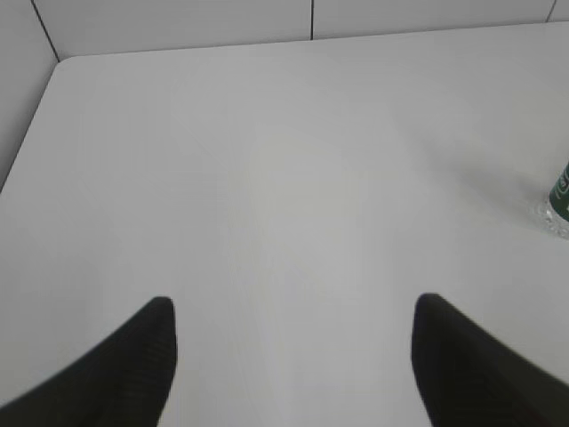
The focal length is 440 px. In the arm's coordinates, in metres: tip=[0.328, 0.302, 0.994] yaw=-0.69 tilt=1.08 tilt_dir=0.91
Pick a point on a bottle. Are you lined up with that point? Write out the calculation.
Bottle: at (554, 209)
Where the gripper would land if it went straight down: below the picture
Gap right in the picture ≈ 0.259 m
Gap up in the picture ≈ 0.238 m
Picture right, in the arm's axes = (cos(yaw), sin(yaw)) = (cos(-0.69), sin(-0.69)) = (0.771, -0.637)
Picture up, in the arm's axes = (-sin(yaw), cos(yaw)) = (0.637, 0.771)
Move = gap right × picture right + gap up × picture up = 0.259 × (0.771, -0.637) + 0.238 × (0.637, 0.771) = (0.351, 0.019) m
Target = tip + move = (0.328, 0.302) + (0.351, 0.019) = (0.679, 0.321) m
Distance to move = √(0.351² + 0.019²) = 0.352 m
Lined up (within 0.02 m)? 0.352 ≥ 0.02, so no
